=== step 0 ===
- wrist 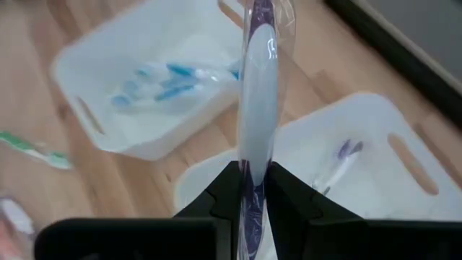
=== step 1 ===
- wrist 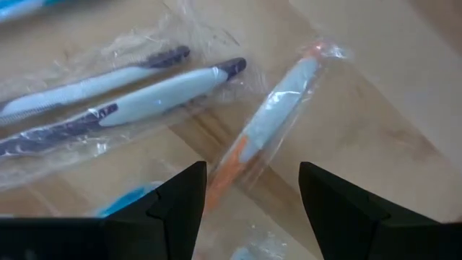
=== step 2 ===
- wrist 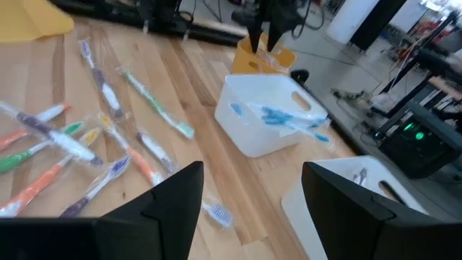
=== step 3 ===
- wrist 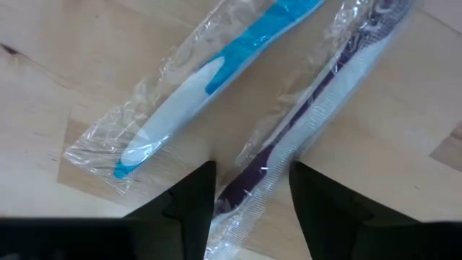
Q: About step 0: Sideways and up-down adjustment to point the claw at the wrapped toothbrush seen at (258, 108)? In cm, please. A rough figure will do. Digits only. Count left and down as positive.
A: +0, -3
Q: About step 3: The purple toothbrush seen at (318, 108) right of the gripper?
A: Yes
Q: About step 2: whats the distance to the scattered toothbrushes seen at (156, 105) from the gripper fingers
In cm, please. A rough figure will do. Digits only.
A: 33
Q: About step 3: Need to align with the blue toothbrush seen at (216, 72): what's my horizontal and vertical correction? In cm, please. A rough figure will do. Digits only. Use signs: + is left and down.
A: +2, -5
